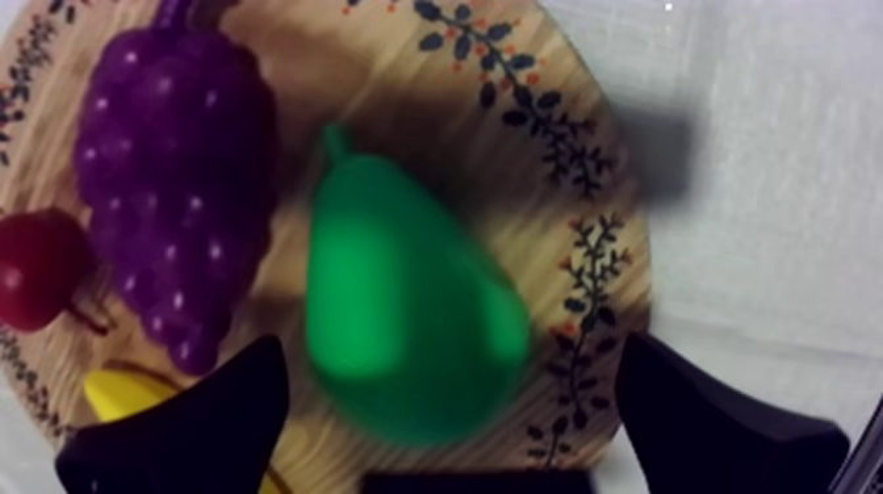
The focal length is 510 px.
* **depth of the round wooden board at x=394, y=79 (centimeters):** 15.9
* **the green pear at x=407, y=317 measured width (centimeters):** 7.4
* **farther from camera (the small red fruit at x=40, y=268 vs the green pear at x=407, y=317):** small red fruit
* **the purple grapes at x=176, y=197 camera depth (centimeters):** 12.8
